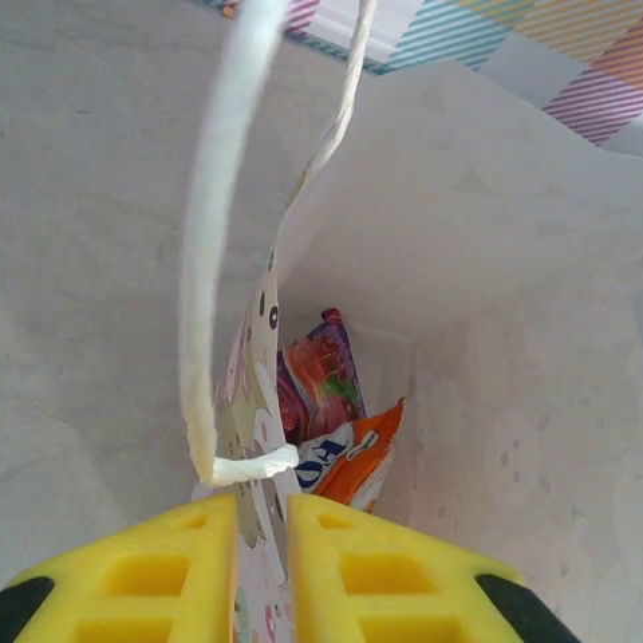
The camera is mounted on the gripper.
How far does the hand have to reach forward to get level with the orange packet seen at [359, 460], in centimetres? 15.3 centimetres
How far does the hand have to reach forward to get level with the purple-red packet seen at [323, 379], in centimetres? 21.7 centimetres
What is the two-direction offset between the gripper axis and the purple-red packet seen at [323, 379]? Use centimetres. right: 4.1 centimetres, down: 10.7 centimetres
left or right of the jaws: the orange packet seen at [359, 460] right
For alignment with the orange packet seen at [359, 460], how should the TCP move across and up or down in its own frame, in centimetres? right: 5.4 centimetres, down: 11.8 centimetres
